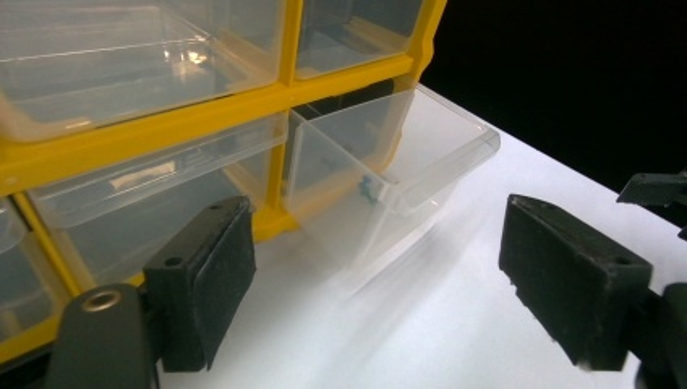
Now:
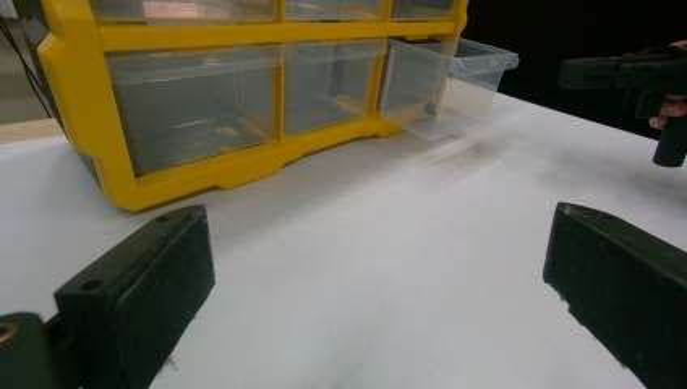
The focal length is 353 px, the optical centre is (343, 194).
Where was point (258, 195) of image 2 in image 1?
out of view
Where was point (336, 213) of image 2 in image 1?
out of view
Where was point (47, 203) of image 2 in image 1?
out of view
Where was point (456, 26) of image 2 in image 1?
[416, 64]
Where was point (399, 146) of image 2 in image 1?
[315, 251]
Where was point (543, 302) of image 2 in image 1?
out of view
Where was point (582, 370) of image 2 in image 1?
out of view
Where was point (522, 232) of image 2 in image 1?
out of view
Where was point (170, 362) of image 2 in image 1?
out of view
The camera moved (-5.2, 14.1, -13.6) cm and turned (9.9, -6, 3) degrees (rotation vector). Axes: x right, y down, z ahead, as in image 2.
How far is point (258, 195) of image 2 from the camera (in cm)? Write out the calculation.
In image 1: out of view, so can't triangulate
Depth by eye ≈ 28.3 cm
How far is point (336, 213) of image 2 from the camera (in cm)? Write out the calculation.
In image 1: out of view, so can't triangulate
Depth by eye ≈ 27.7 cm
